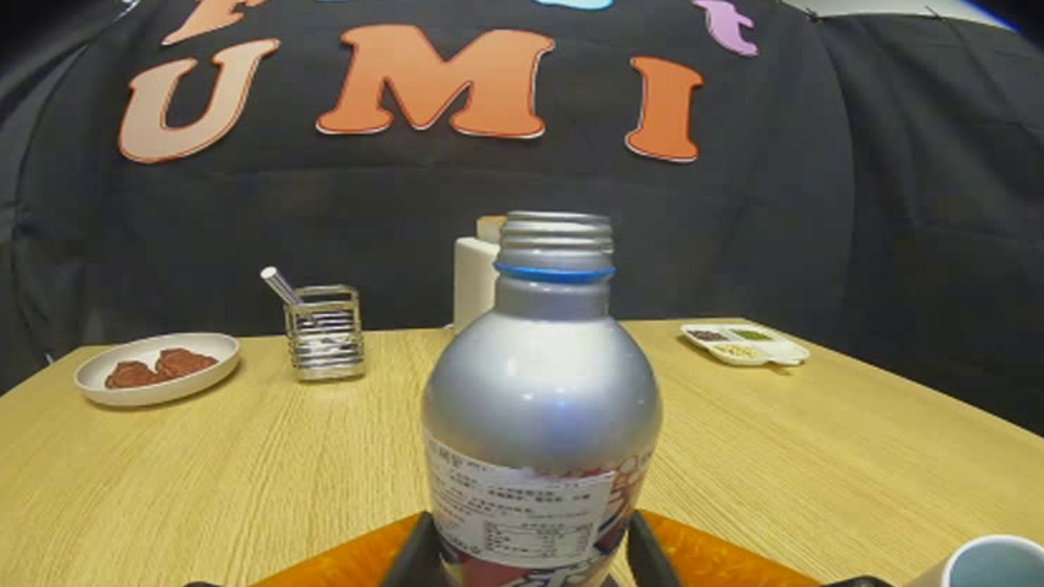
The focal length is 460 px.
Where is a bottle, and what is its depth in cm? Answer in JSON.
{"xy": [542, 415], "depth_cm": 9.9}
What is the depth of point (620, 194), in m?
0.635
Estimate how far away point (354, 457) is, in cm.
29.0
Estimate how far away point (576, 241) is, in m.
0.102
